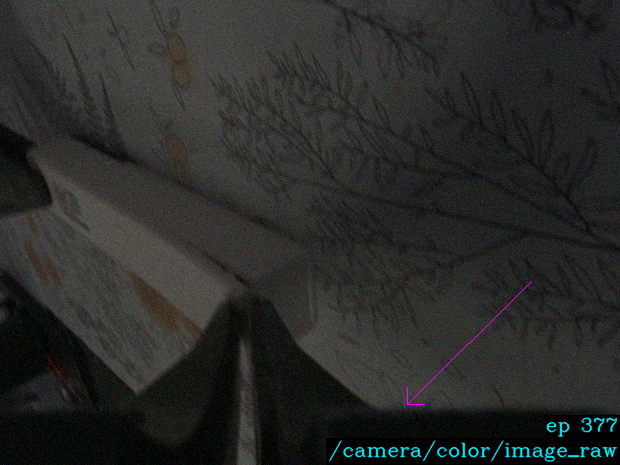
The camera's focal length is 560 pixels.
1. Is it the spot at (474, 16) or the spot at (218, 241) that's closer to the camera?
The spot at (474, 16).
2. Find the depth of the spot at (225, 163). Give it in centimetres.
About 17.0 cm.
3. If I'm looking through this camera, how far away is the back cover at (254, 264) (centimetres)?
About 14.8 cm.
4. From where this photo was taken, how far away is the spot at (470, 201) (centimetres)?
About 11.4 cm.
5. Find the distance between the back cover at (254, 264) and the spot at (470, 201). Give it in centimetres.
About 5.9 cm.
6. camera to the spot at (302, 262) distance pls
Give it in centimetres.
About 15.3 cm.
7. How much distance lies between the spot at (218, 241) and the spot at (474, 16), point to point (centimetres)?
About 9.1 cm.
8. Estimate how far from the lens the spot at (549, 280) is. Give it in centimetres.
About 10.9 cm.
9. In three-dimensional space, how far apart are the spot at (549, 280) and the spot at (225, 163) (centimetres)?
About 9.8 cm.
